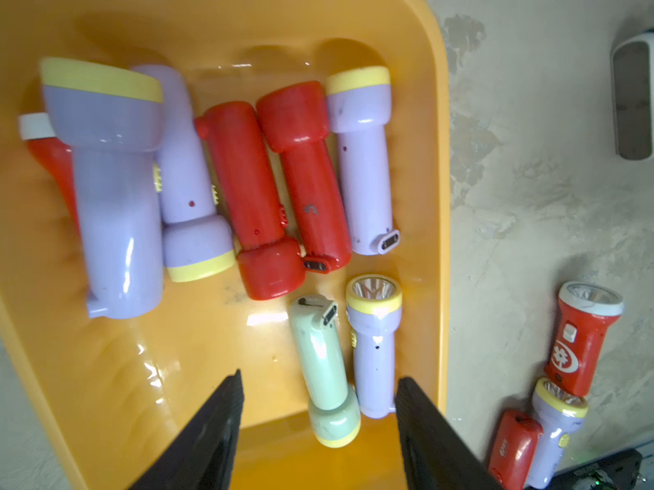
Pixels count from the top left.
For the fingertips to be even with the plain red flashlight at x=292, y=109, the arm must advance 11.8 centimeters.
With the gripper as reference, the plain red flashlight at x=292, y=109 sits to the left.
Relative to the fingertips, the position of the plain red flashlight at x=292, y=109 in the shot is higher.
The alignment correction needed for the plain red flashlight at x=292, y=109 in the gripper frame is 1.9 centimeters left and 7.8 centimeters up.
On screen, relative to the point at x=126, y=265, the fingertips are lower.
